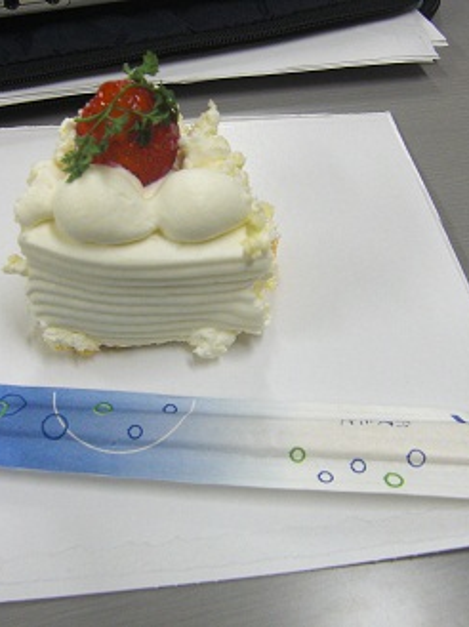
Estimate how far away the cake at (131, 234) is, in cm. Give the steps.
Edge pixels: (4, 265), (276, 265)
Real size ≈ 8.6 cm
Apparent size = 276 - 4 = 272 px
Focal length ≈ 680 px
Distance = focal length · real size / apparent size = 680 · 8.6 / 272 = 21.5 cm
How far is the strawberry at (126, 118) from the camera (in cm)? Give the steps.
Edge pixels: (147, 51), (146, 186)
Real size ≈ 3.9 cm
Apparent size = √((147 - 146)² + (186 - 51)²) = 135 px
Distance = focal length · real size / apparent size = 680 · 3.9 / 135 = 19.6 cm
